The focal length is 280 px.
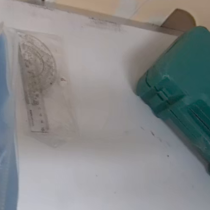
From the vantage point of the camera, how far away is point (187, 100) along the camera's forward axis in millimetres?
515

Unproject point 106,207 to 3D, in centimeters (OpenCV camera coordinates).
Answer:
(0.3, 12.8, 39.6)

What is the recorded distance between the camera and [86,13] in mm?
594

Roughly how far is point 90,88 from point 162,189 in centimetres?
17.7

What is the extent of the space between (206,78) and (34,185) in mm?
342

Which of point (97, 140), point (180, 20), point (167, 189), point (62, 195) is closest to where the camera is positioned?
point (62, 195)

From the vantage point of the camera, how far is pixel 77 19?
0.548 metres

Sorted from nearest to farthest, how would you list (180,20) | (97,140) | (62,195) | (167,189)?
(62,195)
(97,140)
(167,189)
(180,20)

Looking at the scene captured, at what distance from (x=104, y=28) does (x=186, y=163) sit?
25.8 cm

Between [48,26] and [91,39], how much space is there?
8.4cm

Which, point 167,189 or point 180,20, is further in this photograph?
point 180,20

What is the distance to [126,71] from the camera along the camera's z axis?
0.557 metres

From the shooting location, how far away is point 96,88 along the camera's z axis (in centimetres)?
49.3

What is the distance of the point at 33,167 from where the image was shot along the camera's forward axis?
1.164 feet

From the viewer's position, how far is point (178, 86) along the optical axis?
1.686ft

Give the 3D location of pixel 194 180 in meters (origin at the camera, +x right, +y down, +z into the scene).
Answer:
(0.130, 0.115, 0.526)

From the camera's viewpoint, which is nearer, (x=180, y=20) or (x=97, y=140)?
(x=97, y=140)

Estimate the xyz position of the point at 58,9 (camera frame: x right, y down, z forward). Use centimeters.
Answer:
(-8.6, -16.2, 55.0)

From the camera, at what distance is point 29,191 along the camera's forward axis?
335 millimetres

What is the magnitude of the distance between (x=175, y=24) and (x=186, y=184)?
35.2 cm

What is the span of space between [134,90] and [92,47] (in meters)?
0.097

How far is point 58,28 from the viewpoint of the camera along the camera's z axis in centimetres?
50.9

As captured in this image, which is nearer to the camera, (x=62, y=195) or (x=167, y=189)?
(x=62, y=195)
